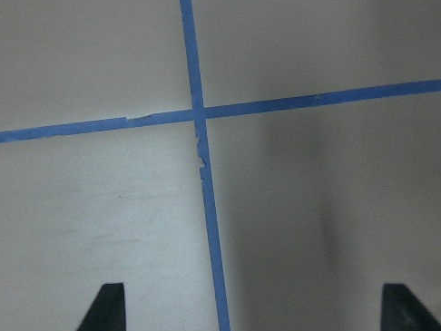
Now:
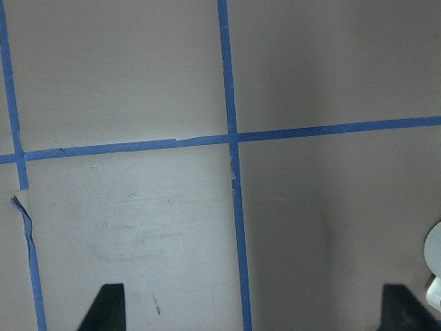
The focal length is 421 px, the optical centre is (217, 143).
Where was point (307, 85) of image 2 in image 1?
[292, 42]
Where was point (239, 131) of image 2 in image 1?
[206, 104]
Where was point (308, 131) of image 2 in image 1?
[297, 102]
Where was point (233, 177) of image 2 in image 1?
[201, 164]
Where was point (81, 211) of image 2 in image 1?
[13, 212]
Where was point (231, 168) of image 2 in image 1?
[199, 153]
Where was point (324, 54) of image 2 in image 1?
[313, 0]
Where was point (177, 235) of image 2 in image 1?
[133, 241]
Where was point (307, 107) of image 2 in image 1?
[293, 70]
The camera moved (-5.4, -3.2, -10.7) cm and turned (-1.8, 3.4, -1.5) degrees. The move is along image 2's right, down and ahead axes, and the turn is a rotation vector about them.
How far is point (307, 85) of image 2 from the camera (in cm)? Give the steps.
In image 1: (292, 42)
Lens distortion: small
With the camera's turn undone = (292, 42) rotated by (1.8, -3.4, 1.5) degrees = (270, 31)
Parallax in y = 31 - 85 = -54 px
Pixels from centre = 31 - 143 = -112 px
Depth = (focal length * move down - pixels from centre * move ahead) / parallax = (421 * (-3.2) - (-112) * (-10.7)) / (-54) = (-1347.2 - 1198.4) / (-54) = -2545.6 / (-54) = 47.1 cm
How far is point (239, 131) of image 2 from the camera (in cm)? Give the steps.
In image 1: (206, 104)
Lens distortion: small
With the camera's turn undone = (206, 104) rotated by (1.8, -3.4, 1.5) degrees = (182, 90)
Parallax in x = 182 - 239 = -57 px
Pixels from centre = 182 - 217 = -35 px
Depth = (focal length * move right - pixels from centre * move ahead) / parallax = (421 * (-5.4) - (-35) * (-10.7)) / (-57) = (-2273.4 - 374.5) / (-57) = -2647.9 / (-57) = 46.5 cm
